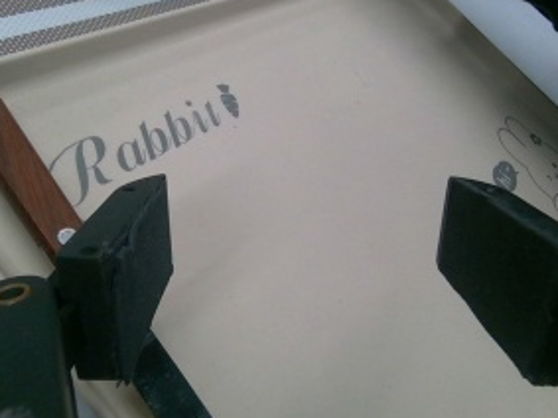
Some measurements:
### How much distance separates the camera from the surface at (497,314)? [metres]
About 0.088 m.

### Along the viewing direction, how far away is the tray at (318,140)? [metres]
About 0.220 m.

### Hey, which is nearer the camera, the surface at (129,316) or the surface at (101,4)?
The surface at (129,316).

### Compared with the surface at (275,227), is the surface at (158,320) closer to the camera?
Yes.

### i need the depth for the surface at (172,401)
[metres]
About 0.127 m.

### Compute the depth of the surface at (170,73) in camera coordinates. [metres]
About 0.196 m.

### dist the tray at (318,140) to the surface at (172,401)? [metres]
About 0.141 m.

